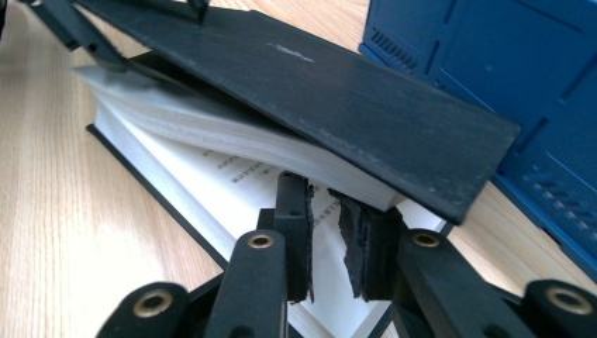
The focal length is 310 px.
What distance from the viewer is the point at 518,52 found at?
0.497 feet

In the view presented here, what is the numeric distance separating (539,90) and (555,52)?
0.018 metres

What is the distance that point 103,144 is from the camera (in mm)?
192

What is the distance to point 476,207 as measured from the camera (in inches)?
6.71

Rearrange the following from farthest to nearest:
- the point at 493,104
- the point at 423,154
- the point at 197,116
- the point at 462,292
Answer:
1. the point at 493,104
2. the point at 197,116
3. the point at 423,154
4. the point at 462,292

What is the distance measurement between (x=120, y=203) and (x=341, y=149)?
5.67 inches

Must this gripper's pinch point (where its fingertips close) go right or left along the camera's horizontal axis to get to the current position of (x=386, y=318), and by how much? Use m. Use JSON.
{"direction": "right", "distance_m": 0.023}

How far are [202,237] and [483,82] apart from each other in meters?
0.176

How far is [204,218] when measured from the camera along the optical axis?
5.73 inches

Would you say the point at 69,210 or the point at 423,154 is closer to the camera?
the point at 423,154

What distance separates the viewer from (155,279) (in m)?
0.139

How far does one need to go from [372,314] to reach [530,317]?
0.192 feet

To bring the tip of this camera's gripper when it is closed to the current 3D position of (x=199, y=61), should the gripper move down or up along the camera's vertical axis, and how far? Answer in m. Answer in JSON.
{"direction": "up", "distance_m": 0.041}

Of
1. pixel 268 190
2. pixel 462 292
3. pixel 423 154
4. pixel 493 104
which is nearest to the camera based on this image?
pixel 462 292

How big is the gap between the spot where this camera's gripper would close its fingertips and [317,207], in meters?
0.032

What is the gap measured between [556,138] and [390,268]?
0.130m

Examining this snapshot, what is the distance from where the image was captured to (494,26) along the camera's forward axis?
15.9cm

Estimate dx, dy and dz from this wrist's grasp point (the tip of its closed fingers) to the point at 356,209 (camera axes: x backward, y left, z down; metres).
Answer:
(0.027, -0.008, 0.005)

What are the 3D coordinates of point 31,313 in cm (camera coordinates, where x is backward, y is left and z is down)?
(-12.8, 11.2, 6.1)

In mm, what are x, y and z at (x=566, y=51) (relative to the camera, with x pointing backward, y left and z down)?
(-133, -117, -51)

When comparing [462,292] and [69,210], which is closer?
[462,292]

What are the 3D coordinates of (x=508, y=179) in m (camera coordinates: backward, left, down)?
(-0.176, -0.122, 0.006)

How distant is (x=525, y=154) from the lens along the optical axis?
0.534ft

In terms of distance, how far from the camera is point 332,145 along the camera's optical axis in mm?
72

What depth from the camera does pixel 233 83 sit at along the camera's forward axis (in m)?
0.088

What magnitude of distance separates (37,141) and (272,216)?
19.7 centimetres

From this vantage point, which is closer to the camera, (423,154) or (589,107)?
(423,154)
